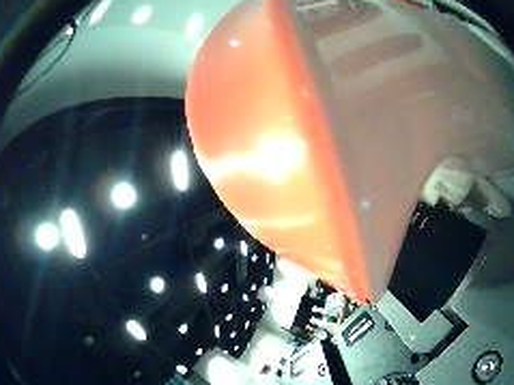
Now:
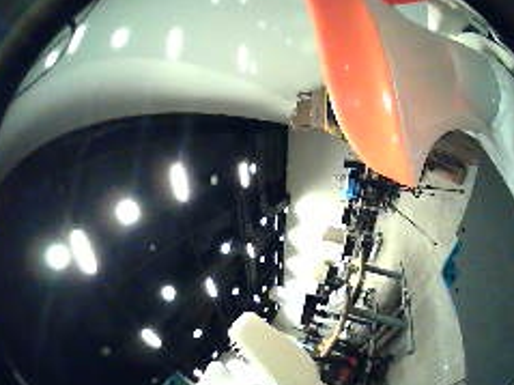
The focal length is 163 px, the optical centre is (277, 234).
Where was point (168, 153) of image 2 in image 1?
[170, 138]
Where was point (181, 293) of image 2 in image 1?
[170, 286]
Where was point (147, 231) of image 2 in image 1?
[142, 217]
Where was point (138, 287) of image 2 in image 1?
[127, 276]
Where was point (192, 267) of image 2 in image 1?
[183, 260]
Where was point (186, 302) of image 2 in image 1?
[174, 295]
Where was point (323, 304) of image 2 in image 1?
[320, 306]
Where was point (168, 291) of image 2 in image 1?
[157, 283]
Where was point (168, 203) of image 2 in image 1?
[166, 190]
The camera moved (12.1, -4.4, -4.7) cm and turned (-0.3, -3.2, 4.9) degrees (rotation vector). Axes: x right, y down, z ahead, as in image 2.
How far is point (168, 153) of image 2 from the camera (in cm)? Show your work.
Same point in image 1: (170, 138)
Lens distortion: too large to triangulate
Depth: about 264.6 cm
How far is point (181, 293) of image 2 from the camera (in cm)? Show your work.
Same point in image 1: (170, 286)
Lens distortion: too large to triangulate
Depth: about 354.2 cm
